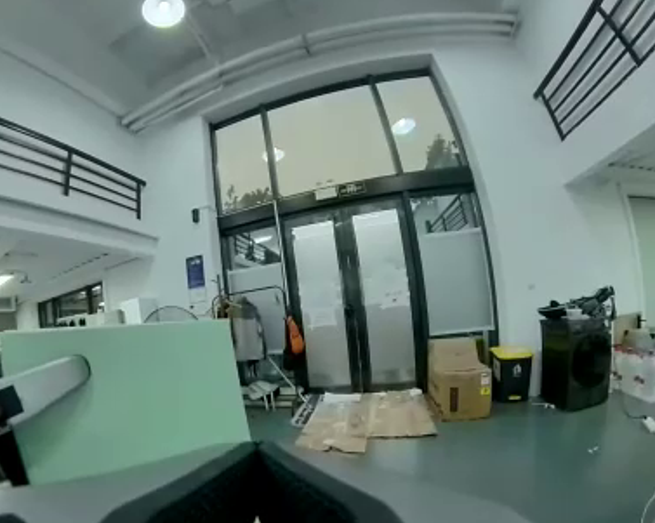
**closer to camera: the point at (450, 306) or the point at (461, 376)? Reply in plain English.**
Looking at the point at (450, 306) and the point at (461, 376), what sits nearer the lens is the point at (461, 376).

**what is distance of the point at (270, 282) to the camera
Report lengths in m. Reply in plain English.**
The range from the camera to the point at (270, 282) is 3.40 m.

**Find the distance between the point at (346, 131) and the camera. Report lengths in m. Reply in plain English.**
Relative to the camera, the point at (346, 131) sits at a depth of 3.66 m.

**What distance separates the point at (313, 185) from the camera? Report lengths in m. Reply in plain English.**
The depth of the point at (313, 185) is 3.56 m.

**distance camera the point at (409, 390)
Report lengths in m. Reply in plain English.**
In camera coordinates, the point at (409, 390) has a depth of 2.95 m.

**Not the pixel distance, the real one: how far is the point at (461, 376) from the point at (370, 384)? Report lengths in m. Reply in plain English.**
A straight line from the point at (461, 376) to the point at (370, 384) would be 1.16 m long.

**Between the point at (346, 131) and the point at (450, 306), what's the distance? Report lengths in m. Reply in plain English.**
The point at (450, 306) lies at a distance from the point at (346, 131) of about 2.64 m.

